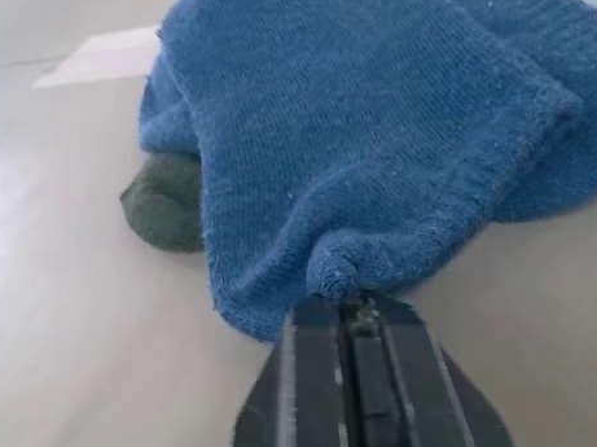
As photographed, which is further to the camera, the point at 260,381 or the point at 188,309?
the point at 188,309

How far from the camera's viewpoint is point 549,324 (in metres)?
0.100

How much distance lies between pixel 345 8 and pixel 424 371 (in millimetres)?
110

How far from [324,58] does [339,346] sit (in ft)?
0.286

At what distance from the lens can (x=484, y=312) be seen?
0.105 m

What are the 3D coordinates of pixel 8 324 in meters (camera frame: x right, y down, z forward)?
(-0.085, 0.030, 0.145)

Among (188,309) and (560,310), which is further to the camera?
(188,309)

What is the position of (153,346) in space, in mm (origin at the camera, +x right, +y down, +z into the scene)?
(-36, 31, 125)

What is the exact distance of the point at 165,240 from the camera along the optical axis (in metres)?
0.143

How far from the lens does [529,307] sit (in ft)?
0.340

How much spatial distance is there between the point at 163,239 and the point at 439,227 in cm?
7.9

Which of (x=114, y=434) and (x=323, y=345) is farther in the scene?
(x=114, y=434)

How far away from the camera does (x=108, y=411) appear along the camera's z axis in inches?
4.50

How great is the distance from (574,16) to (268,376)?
12.4 centimetres

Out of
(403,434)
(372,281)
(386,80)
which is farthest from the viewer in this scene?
(386,80)

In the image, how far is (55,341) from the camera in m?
0.135

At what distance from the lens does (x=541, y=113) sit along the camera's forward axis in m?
0.105

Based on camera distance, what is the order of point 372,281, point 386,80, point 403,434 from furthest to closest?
point 386,80
point 372,281
point 403,434

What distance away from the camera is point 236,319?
0.103 meters

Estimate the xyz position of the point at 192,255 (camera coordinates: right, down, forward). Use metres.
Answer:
(-0.031, 0.009, 0.147)

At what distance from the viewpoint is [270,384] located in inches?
2.58

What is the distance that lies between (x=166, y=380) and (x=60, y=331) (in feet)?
0.136

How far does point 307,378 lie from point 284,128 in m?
0.074
